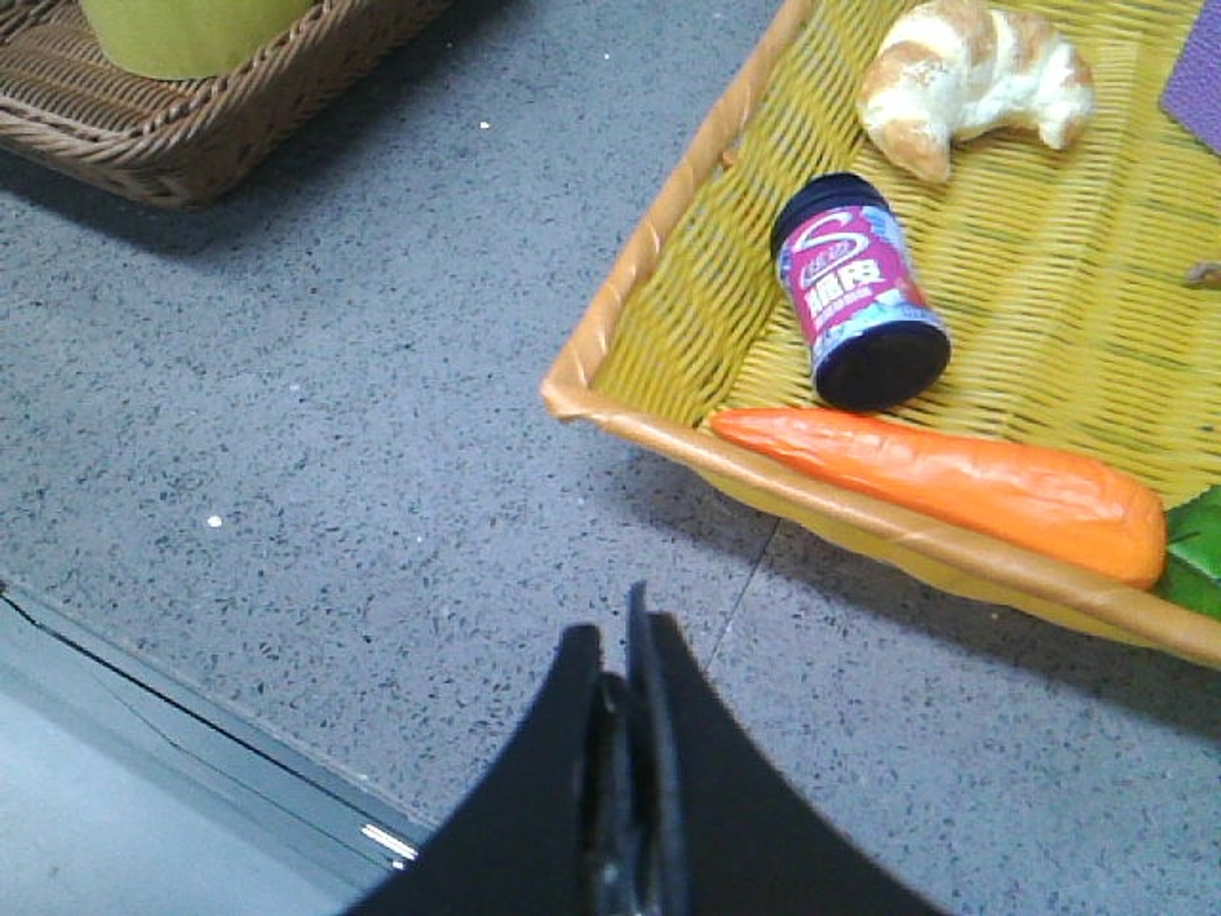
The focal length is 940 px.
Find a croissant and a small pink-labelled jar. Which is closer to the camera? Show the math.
Croissant: pixel (973, 77), depth ~ 40.9 cm
Small pink-labelled jar: pixel (859, 298), depth ~ 32.1 cm
Depths: 32.1 < 40.9
Closer to the camera: small pink-labelled jar
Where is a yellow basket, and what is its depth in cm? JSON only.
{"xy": [657, 306], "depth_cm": 32.3}
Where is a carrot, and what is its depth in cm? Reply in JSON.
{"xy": [947, 479], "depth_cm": 29.3}
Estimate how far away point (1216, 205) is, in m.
0.412
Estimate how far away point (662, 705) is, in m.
0.090
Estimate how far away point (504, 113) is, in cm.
47.6
